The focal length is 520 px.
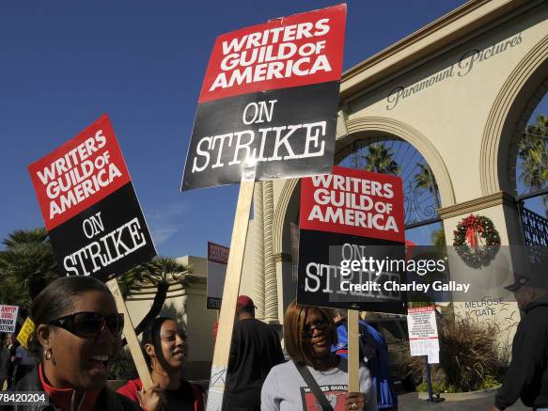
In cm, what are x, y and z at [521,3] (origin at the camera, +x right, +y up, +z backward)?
(590, 483, -1234)

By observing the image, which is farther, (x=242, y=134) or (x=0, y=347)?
(x=0, y=347)

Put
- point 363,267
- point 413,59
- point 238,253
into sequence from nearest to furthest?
point 238,253
point 363,267
point 413,59

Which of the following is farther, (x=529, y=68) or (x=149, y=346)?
(x=529, y=68)

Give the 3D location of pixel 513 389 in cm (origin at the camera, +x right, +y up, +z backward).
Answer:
(172, -132, -371)

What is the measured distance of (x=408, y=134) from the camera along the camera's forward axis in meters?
14.6

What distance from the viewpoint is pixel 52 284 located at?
166cm

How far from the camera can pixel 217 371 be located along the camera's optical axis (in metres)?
2.37

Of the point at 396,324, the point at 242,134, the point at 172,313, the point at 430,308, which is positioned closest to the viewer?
the point at 242,134

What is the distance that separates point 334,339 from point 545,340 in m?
1.71

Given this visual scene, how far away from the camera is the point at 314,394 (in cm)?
283

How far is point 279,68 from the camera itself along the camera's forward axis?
10.4ft

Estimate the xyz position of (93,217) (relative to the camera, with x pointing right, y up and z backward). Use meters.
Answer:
(-1.20, -0.08, -3.45)

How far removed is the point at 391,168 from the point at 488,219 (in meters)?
18.2

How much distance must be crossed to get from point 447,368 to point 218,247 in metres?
5.23

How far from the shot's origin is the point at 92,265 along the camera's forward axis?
3.32 m

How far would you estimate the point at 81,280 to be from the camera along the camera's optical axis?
1647mm

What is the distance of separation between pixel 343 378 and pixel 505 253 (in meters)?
10.3

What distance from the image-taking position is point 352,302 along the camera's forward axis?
3.65 m

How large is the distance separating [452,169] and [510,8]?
13.4 feet

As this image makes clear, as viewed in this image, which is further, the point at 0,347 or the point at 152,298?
the point at 152,298

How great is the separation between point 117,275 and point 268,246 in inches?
586

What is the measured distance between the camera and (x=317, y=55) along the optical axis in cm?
314
